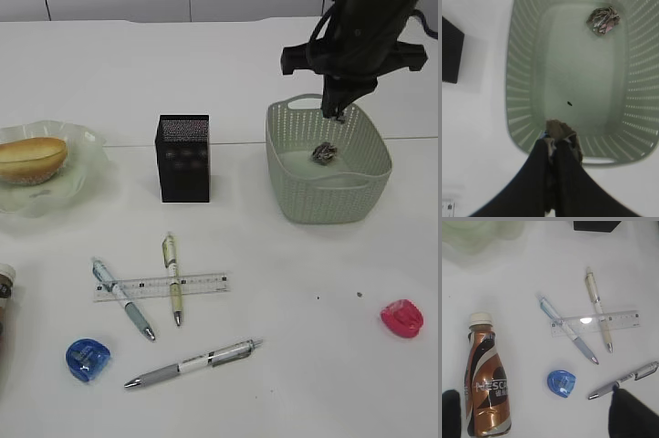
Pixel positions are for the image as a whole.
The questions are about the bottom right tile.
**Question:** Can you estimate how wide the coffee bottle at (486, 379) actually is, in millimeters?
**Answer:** Roughly 53 mm.

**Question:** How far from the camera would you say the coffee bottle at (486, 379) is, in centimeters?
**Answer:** Roughly 37.8 cm.

